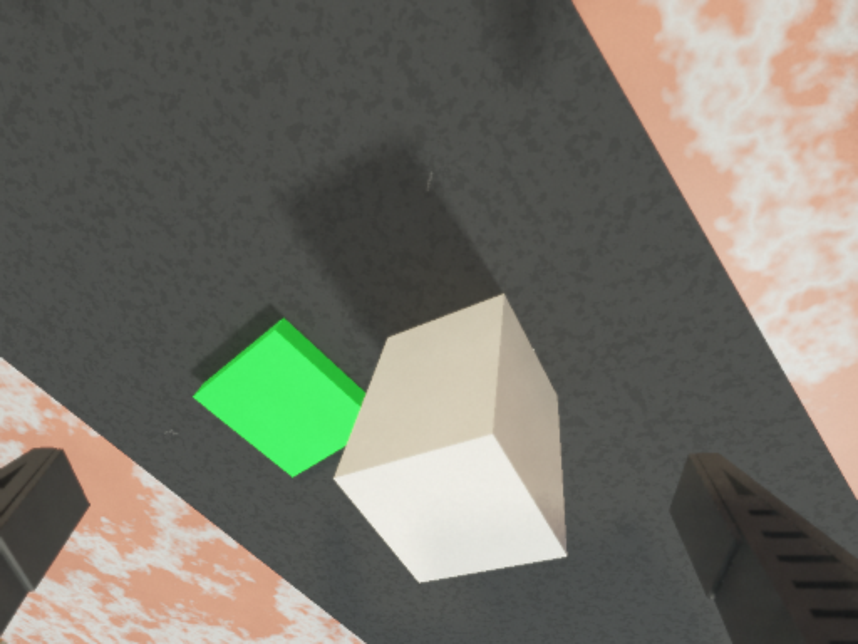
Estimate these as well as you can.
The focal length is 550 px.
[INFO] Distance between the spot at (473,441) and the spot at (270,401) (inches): 4.2
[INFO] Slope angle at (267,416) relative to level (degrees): 0
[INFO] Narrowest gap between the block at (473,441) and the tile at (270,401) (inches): 0.7
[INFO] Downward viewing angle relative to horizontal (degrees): 56
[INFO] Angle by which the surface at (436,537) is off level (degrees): 0
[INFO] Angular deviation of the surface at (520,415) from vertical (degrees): 0
